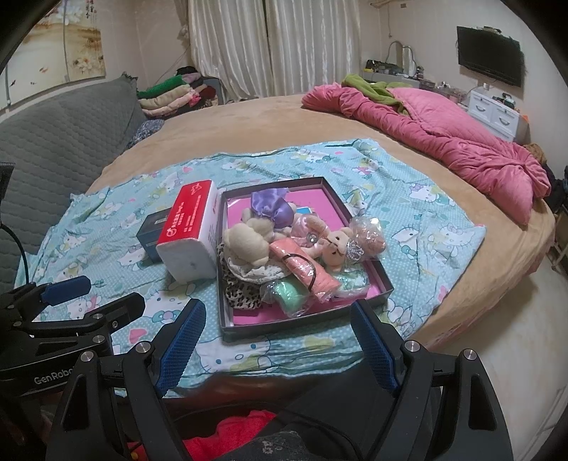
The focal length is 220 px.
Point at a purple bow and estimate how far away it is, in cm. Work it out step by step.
Pixel: (269, 204)
Edge pixels: (267, 189), (277, 228)
Size in pixels = √((277 − 267)² + (228 − 189)²) = 40 px
Real size ≈ 5.3 cm
Distance from the camera = focal length × real size / size in pixels = 220 × 5.3 / 40 = 29.1 cm
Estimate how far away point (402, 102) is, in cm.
79.0
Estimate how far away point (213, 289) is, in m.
0.323
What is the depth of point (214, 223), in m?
0.360
